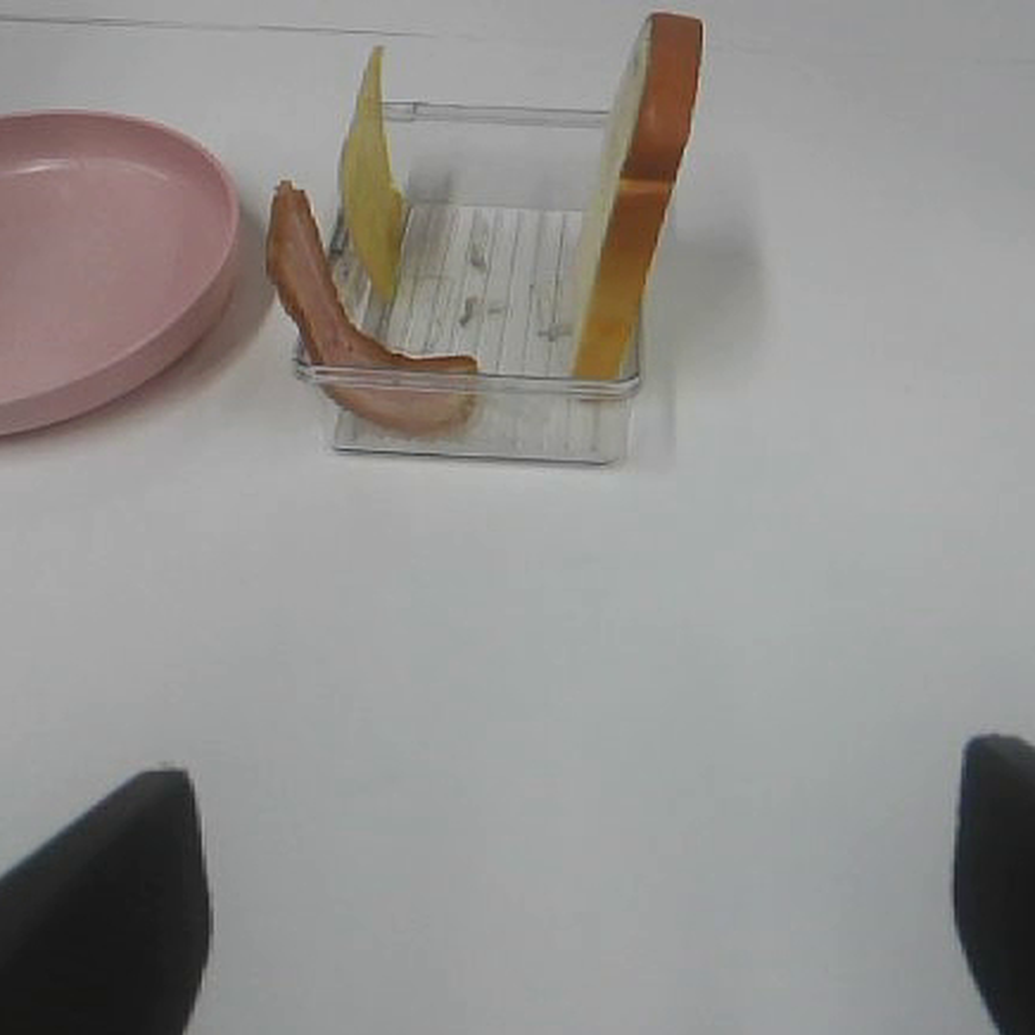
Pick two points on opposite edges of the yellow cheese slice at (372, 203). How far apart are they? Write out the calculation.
Real size ≈ 8.6 cm
Edge pixels: (357, 99), (387, 301)
Size in pixels = √((387 - 357)² + (301 - 99)²) = 204 px
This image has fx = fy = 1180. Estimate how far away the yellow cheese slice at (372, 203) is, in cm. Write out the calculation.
Depth = focal length · real size / size in pixels = 1180 · 8.6 / 204 = 49.7 cm
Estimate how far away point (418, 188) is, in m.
0.592
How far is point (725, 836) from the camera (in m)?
0.377
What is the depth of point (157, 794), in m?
0.108
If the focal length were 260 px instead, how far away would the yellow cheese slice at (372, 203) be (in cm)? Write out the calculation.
Depth = focal length · real size / size in pixels = 260 · 8.6 / 204 = 11.0 cm
